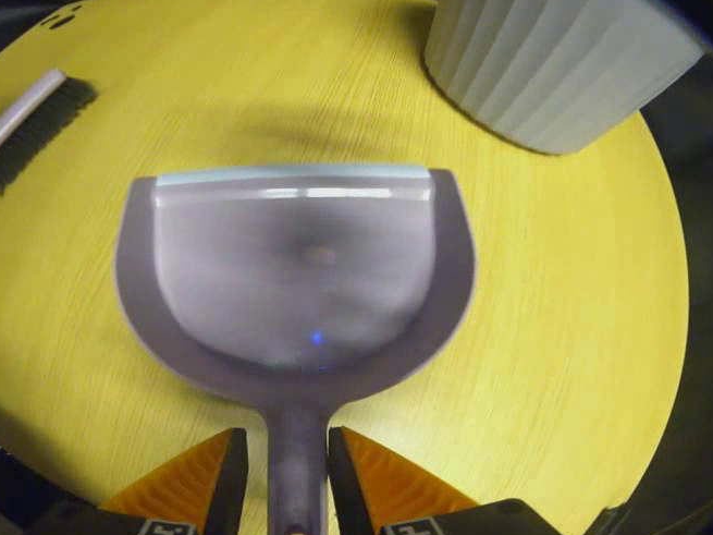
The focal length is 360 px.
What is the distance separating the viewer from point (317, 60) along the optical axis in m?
0.247

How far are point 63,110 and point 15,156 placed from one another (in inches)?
2.44

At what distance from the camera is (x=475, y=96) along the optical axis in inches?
8.42

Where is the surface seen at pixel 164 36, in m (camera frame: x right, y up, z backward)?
(-0.174, 0.275, -0.239)

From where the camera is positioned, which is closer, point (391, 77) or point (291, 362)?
point (291, 362)

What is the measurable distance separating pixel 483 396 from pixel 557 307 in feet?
0.287

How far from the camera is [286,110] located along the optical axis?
0.744ft

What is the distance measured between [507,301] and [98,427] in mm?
273

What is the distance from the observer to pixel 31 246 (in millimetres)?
168

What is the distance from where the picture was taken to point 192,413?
6.42 inches

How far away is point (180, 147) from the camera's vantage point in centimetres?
20.7

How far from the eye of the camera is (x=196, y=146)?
0.209 m

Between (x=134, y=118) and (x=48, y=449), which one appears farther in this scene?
(x=134, y=118)

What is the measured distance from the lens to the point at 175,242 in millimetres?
171

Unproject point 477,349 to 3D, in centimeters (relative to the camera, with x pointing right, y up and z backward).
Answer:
(7.4, -5.3, -19.5)

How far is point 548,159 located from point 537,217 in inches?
2.81

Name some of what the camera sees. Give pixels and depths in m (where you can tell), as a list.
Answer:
- white ribbed garbage bin [544, 51]
- dustpan [295, 280]: 0.180 m
